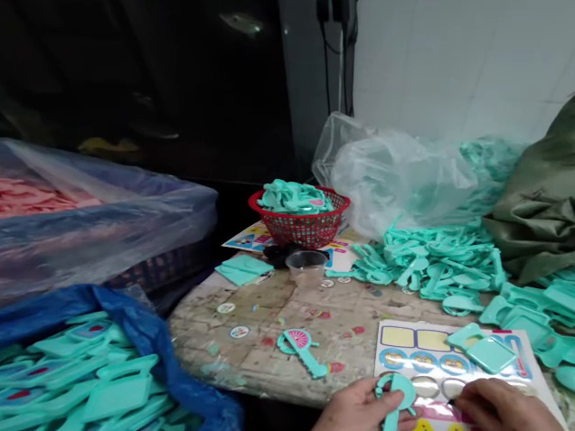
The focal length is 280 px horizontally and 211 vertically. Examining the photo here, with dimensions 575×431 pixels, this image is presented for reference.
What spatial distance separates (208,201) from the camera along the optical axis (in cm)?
77.4

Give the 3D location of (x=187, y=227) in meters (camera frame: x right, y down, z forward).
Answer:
(-0.206, 0.042, 0.689)

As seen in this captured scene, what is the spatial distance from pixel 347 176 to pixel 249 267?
288 mm

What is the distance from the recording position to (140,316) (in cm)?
41.1

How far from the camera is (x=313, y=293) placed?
0.461 m

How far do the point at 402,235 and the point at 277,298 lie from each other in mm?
296

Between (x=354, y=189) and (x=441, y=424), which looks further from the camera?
(x=354, y=189)

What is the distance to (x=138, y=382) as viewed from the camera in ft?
1.037

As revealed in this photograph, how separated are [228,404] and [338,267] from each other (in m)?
0.329

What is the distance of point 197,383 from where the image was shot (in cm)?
29.7

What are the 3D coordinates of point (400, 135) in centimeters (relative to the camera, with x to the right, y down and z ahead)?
(22.0, -20.3, 57.1)

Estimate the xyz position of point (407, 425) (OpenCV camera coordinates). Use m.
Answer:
(0.118, 0.286, 0.219)

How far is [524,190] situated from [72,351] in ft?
2.846

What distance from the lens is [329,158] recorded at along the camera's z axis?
660 millimetres

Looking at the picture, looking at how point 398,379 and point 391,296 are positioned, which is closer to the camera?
point 398,379

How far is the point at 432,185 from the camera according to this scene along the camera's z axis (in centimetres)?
59.7

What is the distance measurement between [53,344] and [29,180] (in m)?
0.779

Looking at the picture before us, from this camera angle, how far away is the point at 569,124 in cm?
63.7

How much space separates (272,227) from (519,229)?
455mm

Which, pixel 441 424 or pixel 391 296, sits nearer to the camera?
pixel 441 424

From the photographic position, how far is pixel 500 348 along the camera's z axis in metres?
0.285
